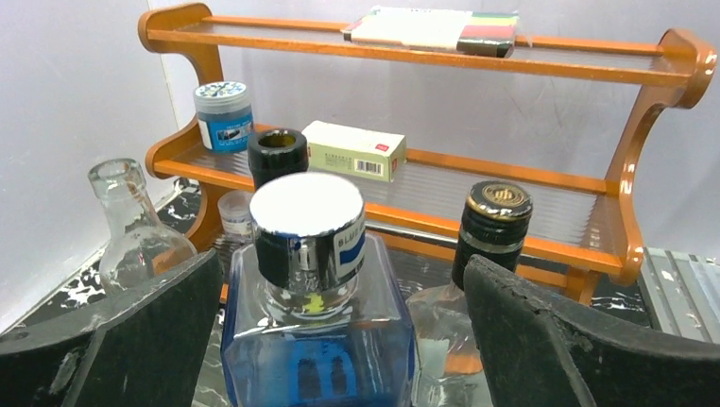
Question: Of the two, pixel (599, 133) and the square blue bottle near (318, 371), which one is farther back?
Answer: pixel (599, 133)

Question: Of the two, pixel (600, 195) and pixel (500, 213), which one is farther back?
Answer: pixel (600, 195)

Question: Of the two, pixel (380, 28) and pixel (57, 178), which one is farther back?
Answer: pixel (57, 178)

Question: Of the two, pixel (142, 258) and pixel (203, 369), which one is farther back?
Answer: pixel (203, 369)

